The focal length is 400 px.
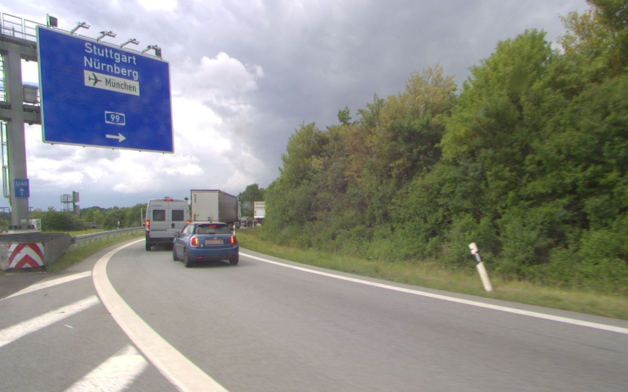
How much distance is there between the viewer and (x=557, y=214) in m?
10.4

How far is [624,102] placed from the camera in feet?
29.2

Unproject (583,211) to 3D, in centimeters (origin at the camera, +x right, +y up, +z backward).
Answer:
(713, -40, -1015)

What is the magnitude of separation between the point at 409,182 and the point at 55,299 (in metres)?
13.9

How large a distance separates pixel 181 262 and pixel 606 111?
13.7 metres

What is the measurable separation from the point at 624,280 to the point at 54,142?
24266 mm

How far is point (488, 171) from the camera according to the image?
41.3 ft

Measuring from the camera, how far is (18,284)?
384 inches

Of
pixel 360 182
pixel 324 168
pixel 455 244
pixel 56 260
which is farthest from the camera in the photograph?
pixel 324 168

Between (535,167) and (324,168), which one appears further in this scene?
(324,168)

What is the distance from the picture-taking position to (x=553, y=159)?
10273 millimetres

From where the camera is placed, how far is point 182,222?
66.6 feet

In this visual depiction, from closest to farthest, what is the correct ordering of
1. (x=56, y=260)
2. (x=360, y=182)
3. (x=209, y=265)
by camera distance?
(x=209, y=265) < (x=56, y=260) < (x=360, y=182)

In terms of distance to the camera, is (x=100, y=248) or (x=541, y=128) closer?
(x=541, y=128)

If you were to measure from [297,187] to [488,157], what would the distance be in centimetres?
1951

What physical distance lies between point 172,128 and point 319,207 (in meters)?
10.5

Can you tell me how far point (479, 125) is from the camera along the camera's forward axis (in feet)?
41.2

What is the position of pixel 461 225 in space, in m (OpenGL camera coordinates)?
(4.54, -0.88, -12.06)

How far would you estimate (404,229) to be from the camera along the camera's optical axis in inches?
638

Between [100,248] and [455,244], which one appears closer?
[455,244]

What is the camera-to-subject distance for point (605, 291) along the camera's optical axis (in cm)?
703

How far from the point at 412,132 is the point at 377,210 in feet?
11.9

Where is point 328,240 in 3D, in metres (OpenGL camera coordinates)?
(0.75, -2.15, -20.07)
